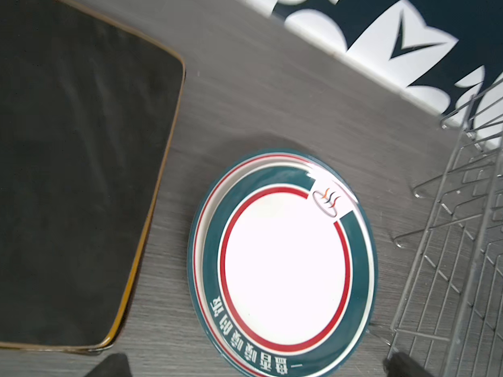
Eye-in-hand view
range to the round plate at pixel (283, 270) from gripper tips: 6.8 in.
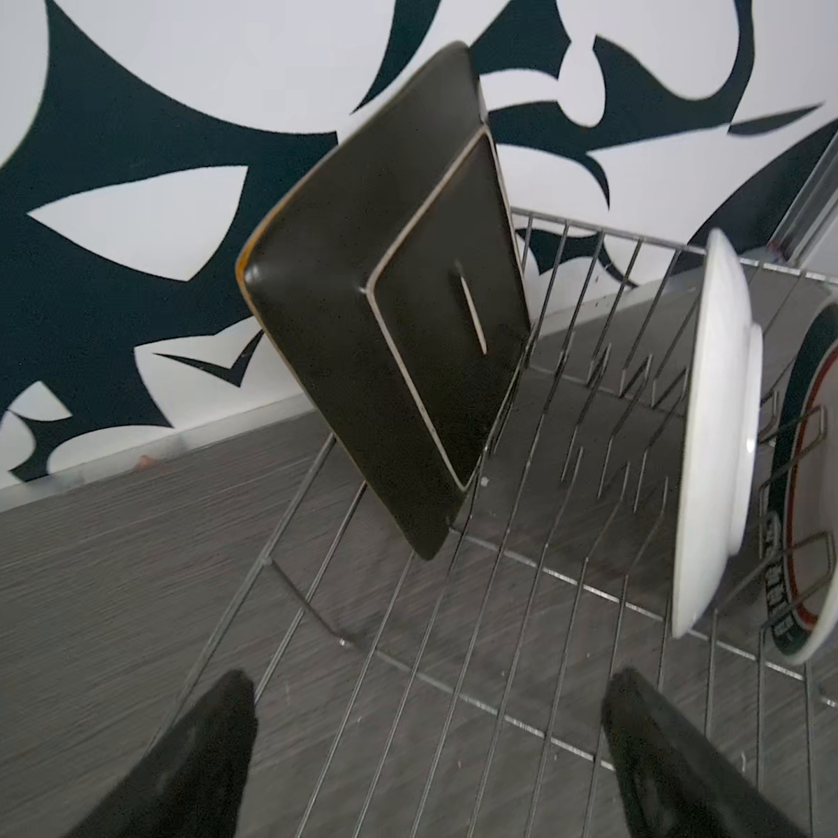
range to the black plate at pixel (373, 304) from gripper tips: 5.2 in.
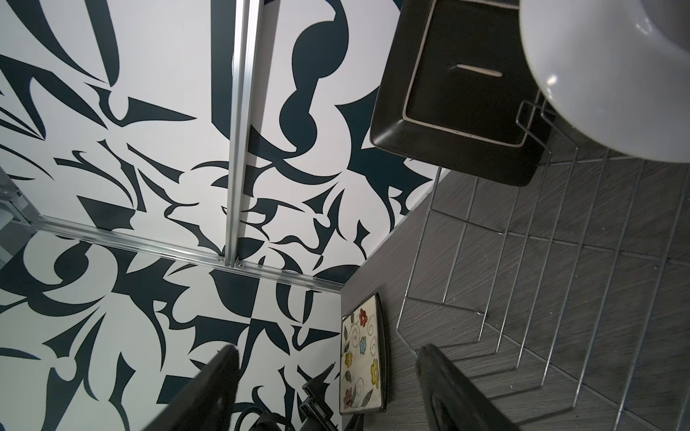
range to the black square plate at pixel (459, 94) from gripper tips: 11.8 in.
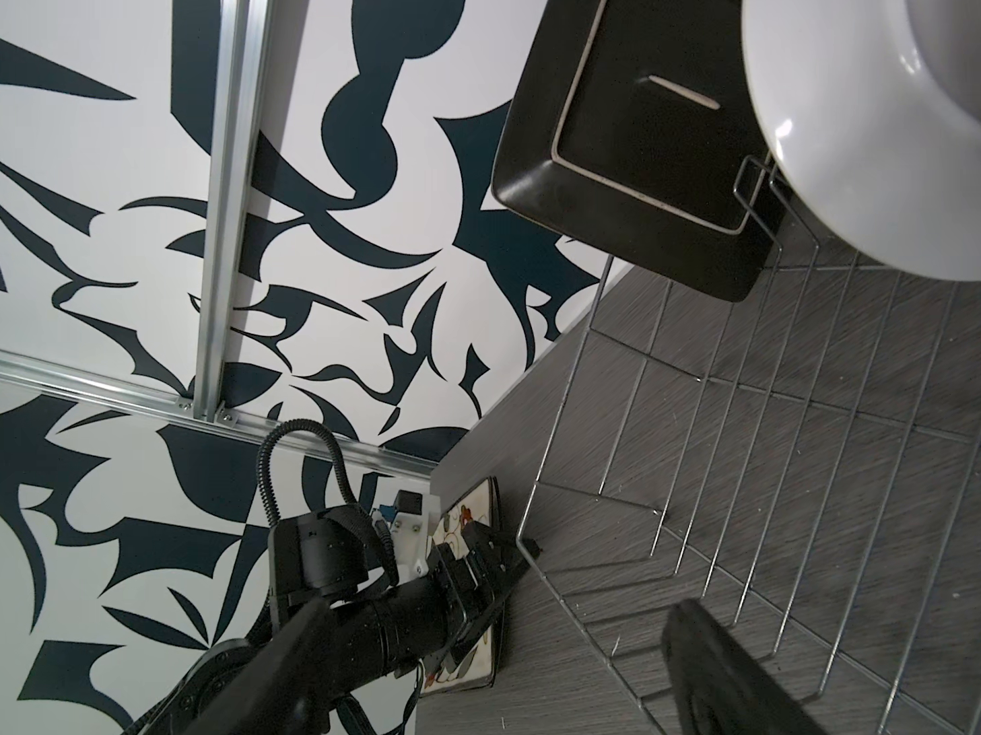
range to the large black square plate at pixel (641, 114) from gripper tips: 11.8 in.
